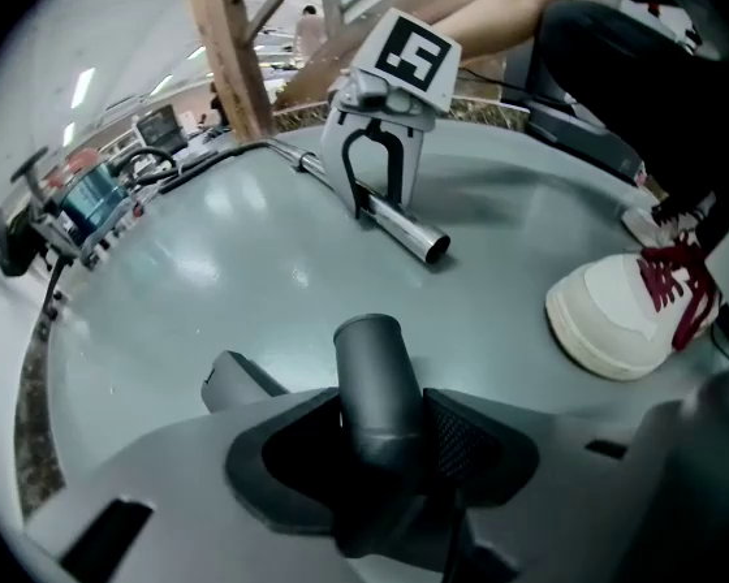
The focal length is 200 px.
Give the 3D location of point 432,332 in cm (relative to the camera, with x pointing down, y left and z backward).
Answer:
(3.3, -5.4, -14.8)

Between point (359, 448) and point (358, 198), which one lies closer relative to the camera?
point (359, 448)

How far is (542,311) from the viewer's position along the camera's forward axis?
0.464 feet

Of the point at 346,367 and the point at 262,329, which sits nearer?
the point at 346,367

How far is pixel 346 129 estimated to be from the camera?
16.9cm

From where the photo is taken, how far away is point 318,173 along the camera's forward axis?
32.1cm

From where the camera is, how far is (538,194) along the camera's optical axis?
25.7cm

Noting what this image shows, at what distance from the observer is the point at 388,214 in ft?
0.656

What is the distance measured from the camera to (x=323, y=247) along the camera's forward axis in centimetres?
22.4

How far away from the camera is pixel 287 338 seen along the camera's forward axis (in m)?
0.162

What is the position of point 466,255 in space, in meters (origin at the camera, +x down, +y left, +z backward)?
(-0.039, -0.108, -0.191)

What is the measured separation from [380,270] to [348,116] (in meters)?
0.164

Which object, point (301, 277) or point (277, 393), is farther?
point (301, 277)

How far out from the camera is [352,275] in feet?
0.635

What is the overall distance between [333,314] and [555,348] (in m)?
0.198

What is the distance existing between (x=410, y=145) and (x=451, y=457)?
264 millimetres

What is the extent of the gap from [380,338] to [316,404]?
1.70 inches

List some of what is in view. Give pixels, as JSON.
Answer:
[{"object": "wooden post", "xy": [232, 46]}]
